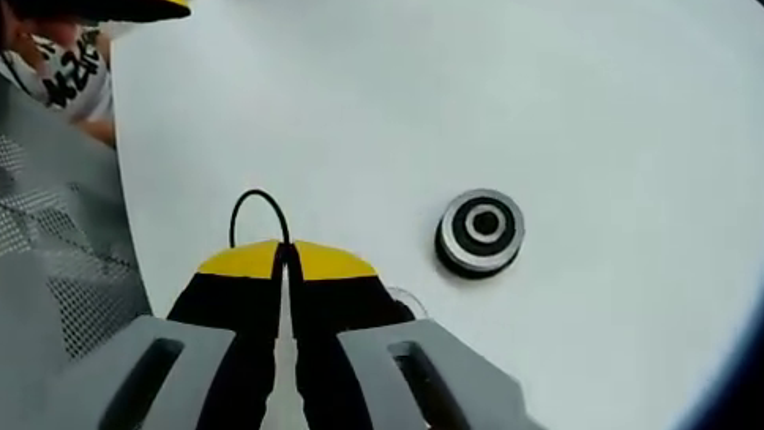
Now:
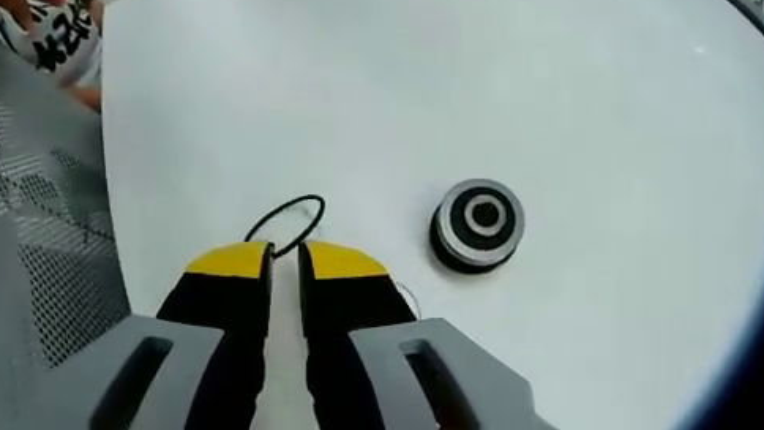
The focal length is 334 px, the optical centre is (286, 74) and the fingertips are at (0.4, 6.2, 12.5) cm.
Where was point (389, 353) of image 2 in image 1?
[378, 355]
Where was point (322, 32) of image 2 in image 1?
[322, 56]
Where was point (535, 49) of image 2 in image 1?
[530, 54]
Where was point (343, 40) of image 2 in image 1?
[341, 63]
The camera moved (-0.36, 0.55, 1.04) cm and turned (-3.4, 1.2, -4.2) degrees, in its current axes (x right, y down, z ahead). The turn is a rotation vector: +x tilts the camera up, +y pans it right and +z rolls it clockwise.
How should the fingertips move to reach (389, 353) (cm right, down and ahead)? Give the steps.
Match in image 1: (378, 355)
Lens distortion: too large to triangulate
Depth by eye ≈ 4.4 cm
Right of the camera ≈ 1.9 cm
Down from the camera ≈ 5.2 cm
From the fingertips = (right, down, depth) - fingertips = (1.9, 5.2, 4.4) - (0.4, 6.2, 12.5) = (1.5, -1.0, -8.1) cm
Between the fingers? no
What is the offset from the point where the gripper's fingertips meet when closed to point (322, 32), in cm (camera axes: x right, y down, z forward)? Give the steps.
Match in image 1: (322, 56)
Lens distortion: small
With the camera's turn undone = (322, 56) rotated by (3.4, -1.2, 4.2) degrees = (317, 39)
Shift in y = 39 - 32 = 7 px, too small to triangulate
Depth by eye ≈ 28.1 cm
Right of the camera = (x - centre x) · depth / focal length = (322 - 286) · 28.1 / 334 = 3.0 cm
Down from the camera = (y - centre y) · depth / focal length = (32 - 74) · 28.1 / 334 = -3.5 cm
From the fingertips = (right, down, depth) - fingertips = (3.0, -3.5, 28.1) - (0.4, 6.2, 12.5) = (2.6, -9.7, 15.6) cm
Between the fingers? no
